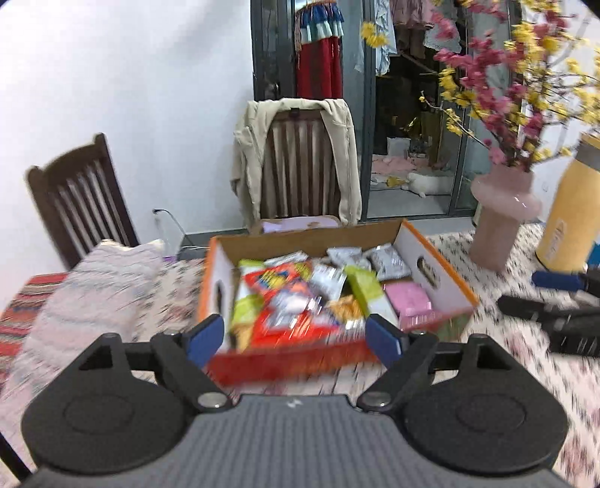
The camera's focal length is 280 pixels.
So is point (288,292) further from the camera than 730 millimetres, would you say? Return a boolean.
False
which one closer to camera, point (206,74) or point (135,219)? Reply in plain English.
In the comparison between point (206,74) and point (135,219), the closer to the camera is point (135,219).
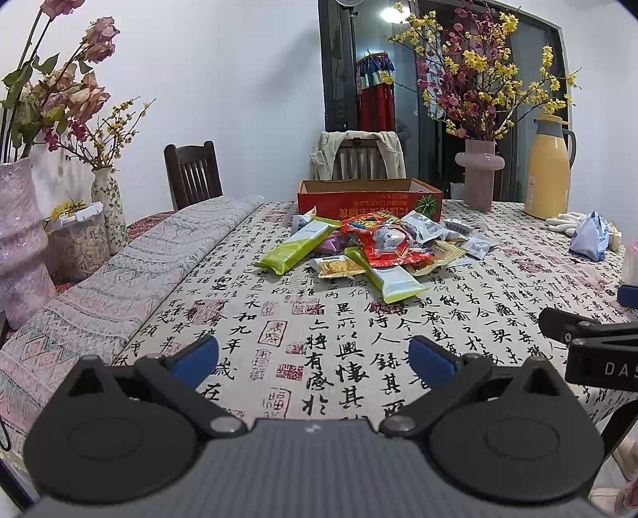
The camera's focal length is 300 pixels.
So is point (353,159) further from the camera than 3000 millimetres, would you say? Return a boolean.
False
which one closer to camera, point (243,251) or point (339,50)? Reply in plain English.
In the comparison between point (243,251) and point (339,50), the closer to the camera is point (243,251).
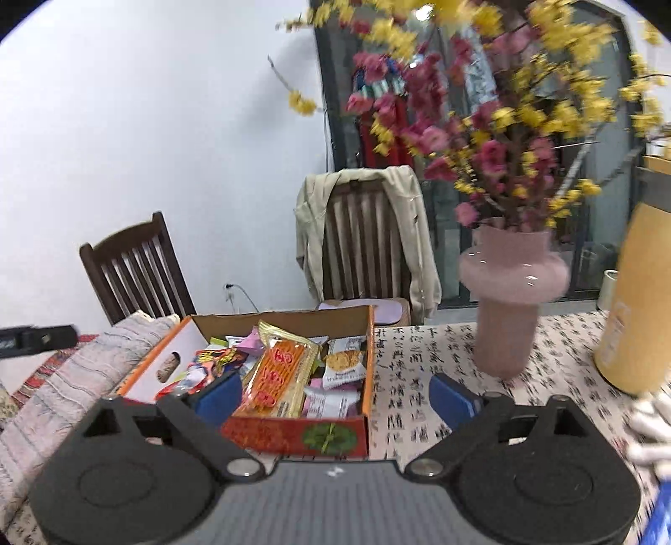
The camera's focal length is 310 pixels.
So is point (201,138) further from the camera than 2000 millimetres, would you say? Return a boolean.
False
which one closer to camera, point (104,208) or point (198,187)? Reply in plain English.
In the comparison between point (104,208) and point (198,187), the closer to the camera is point (104,208).
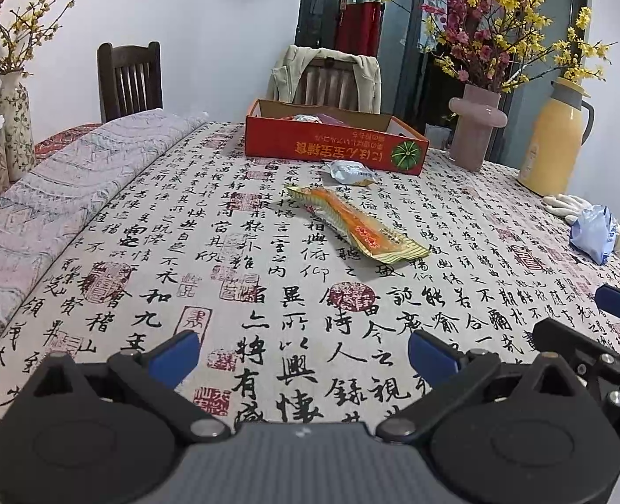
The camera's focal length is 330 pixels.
So is point (121,202) further from the camera than 200 millimetres, would you say? Return a boolean.
True
which one closer to camera, point (317,215) or point (343,98)? Reply in plain English.
In the comparison between point (317,215) and point (343,98), the closer to the camera is point (317,215).
